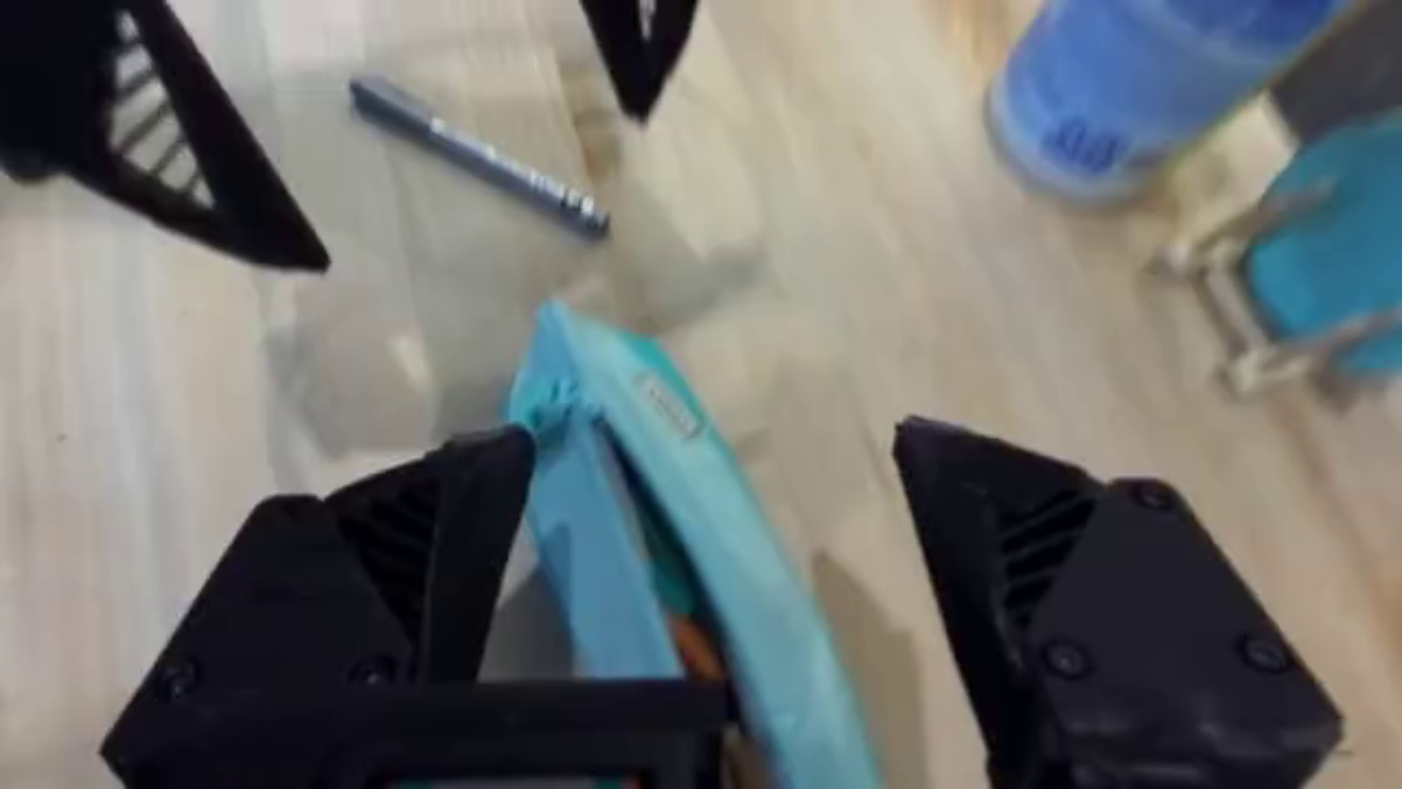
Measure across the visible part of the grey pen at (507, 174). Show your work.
Physical span ≈ 14.8 cm
Edges: (349, 83), (607, 232)
Span in the image = √((607 − 349)² + (232 − 83)²) = 298 px
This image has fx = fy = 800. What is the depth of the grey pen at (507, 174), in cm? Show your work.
Distance = focal length × physical span ÷ span in the image = 800 × 14.8 ÷ 298 = 39.7 cm
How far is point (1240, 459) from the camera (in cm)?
39.1
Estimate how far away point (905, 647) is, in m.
0.338
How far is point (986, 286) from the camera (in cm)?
40.6
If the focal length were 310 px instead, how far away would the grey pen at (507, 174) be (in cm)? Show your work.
Distance = focal length × physical span ÷ span in the image = 310 × 14.8 ÷ 298 = 15.4 cm
